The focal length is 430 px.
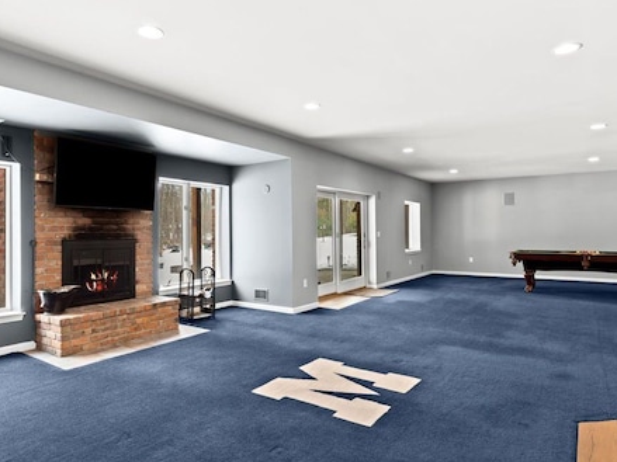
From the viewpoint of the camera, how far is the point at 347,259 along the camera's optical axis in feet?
28.3

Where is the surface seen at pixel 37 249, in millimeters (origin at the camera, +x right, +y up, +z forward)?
(-2855, -192, 4346)

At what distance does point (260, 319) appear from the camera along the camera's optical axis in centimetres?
588

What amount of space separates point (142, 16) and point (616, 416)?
158 inches

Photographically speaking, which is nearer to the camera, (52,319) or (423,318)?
(52,319)

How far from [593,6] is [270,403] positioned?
3.26 metres

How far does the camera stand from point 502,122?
5631 mm

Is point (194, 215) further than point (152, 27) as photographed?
Yes

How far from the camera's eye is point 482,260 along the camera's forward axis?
37.7ft

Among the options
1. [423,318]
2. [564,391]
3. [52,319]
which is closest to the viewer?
[564,391]

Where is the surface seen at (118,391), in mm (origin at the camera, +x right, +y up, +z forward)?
(-1454, -1223, 3217)

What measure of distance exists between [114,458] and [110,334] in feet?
7.93

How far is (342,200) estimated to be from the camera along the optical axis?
834 cm

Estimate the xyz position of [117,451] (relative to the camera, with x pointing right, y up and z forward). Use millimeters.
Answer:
(-1068, -1228, 2348)

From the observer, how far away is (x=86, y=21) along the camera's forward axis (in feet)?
8.78

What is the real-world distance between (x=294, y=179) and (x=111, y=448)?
15.0ft

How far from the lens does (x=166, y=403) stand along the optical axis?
3011 millimetres

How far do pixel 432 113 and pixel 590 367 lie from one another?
9.74ft

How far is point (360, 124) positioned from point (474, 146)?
2.55 metres

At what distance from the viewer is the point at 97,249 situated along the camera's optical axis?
4.88 metres

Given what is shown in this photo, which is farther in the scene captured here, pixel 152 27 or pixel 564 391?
pixel 564 391

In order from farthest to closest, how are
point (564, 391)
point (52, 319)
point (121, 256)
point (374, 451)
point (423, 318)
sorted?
1. point (423, 318)
2. point (121, 256)
3. point (52, 319)
4. point (564, 391)
5. point (374, 451)

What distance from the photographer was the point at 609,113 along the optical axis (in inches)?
206
